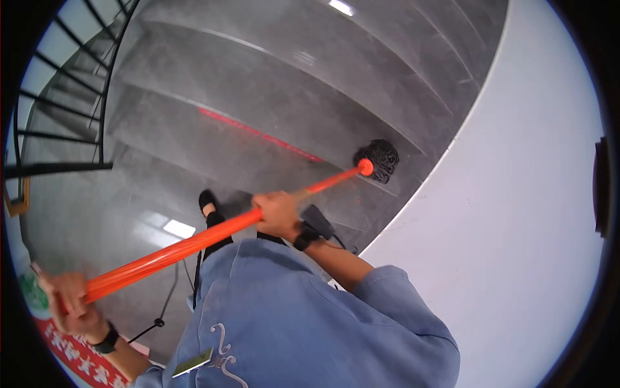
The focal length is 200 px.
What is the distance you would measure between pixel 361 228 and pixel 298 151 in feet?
2.043

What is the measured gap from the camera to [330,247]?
0.362 metres

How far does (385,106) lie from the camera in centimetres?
85.5

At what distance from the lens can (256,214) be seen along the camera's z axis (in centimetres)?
35.2

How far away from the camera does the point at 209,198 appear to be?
0.983m

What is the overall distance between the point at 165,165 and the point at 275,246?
756mm

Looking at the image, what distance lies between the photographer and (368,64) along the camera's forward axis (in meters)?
0.776

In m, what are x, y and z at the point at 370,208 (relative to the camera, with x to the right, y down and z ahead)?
(0.396, 0.127, 1.199)

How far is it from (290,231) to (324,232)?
6.7cm

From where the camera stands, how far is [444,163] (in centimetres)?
85.2

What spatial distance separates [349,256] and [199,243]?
0.870 feet

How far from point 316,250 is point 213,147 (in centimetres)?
71.8

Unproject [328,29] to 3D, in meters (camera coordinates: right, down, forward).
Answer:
(0.093, -0.697, 0.664)

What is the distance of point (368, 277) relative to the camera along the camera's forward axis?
296mm

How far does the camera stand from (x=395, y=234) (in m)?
1.012

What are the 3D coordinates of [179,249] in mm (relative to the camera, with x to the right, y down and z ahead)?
(-177, 85, 225)

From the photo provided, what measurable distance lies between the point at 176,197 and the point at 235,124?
1.827ft

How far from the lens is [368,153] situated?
945 millimetres
